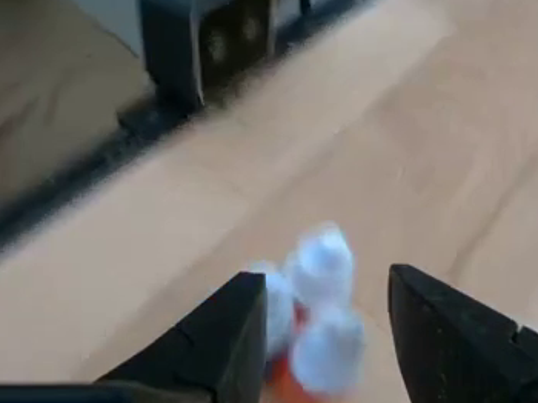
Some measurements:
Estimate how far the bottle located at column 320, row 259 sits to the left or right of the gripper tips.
left by 1 mm
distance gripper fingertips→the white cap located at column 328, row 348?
16 mm
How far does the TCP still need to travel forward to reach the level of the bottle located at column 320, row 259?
12 mm
